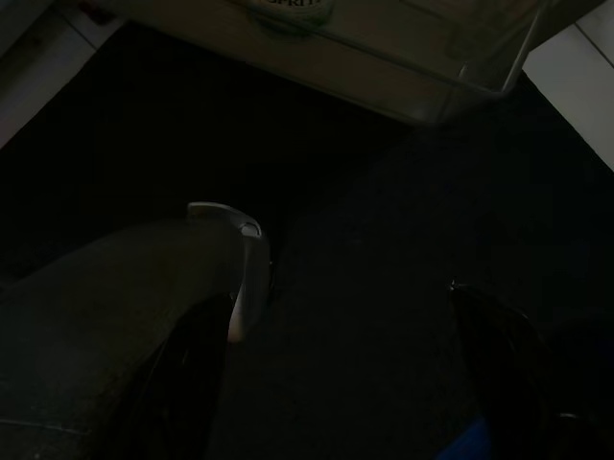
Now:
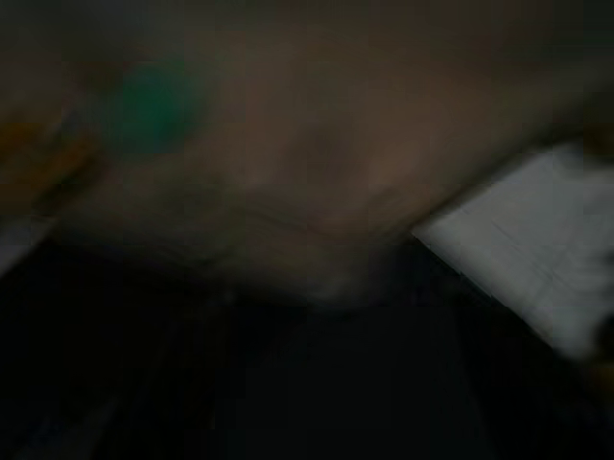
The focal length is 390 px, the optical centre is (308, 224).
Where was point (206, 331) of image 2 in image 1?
on the gripper
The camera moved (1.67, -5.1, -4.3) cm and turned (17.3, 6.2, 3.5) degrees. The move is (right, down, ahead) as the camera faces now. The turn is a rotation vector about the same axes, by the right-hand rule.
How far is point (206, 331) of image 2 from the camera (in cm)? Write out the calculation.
Same point in image 1: it moves with the camera, so can't triangulate
Depth ≈ 8.9 cm
